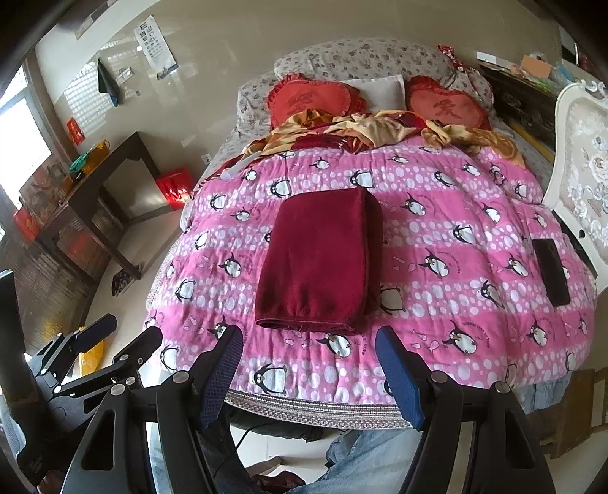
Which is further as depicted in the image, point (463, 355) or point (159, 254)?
point (159, 254)

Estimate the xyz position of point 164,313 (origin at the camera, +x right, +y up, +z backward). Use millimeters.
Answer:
(-294, -92, -417)

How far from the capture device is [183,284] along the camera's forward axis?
1.440ft

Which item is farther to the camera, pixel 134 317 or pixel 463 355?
pixel 134 317

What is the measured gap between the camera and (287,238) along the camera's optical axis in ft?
1.353

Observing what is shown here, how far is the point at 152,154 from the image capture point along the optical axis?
1.412 m

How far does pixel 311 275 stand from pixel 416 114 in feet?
1.937

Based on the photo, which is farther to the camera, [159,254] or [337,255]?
[159,254]

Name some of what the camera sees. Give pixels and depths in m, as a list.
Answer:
- garment (319, 266): 0.376 m

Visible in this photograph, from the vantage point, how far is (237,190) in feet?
1.899

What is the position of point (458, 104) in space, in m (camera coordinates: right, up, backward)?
(0.688, 0.739, -0.685)

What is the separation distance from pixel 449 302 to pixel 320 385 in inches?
9.40

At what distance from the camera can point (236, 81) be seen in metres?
1.041

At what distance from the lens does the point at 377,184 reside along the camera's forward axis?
47.7 centimetres

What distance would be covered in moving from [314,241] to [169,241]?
1546mm

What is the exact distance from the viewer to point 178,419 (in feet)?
0.186

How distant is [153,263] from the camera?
1.437m

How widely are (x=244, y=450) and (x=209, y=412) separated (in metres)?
0.908
